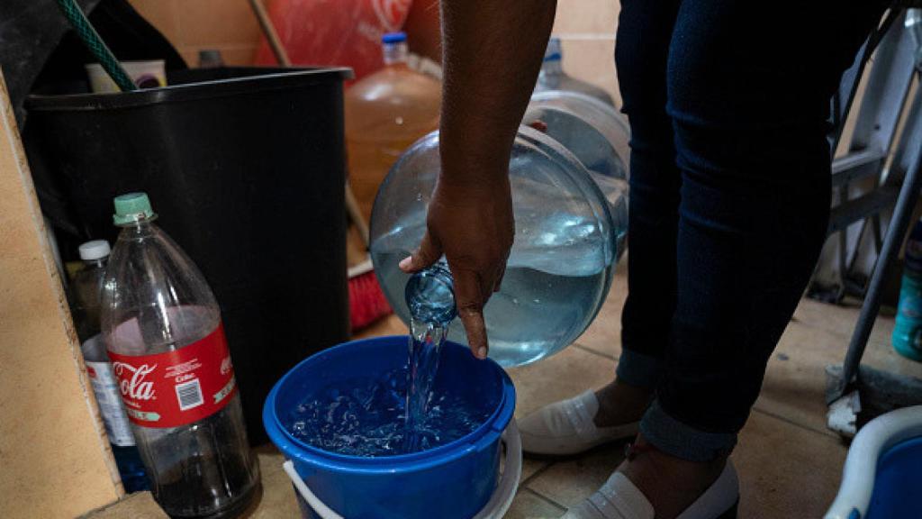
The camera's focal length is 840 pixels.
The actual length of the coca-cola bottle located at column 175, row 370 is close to 14.0 inches.
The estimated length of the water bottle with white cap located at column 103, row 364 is 11.1 inches.
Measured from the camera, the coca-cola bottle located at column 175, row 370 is 33.6 inches away.
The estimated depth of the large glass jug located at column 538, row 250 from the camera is 37.5 inches.
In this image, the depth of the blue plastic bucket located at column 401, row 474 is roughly 28.7 inches.
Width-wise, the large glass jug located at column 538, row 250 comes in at 10.1 inches.
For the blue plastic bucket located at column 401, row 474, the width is 8.6 inches.
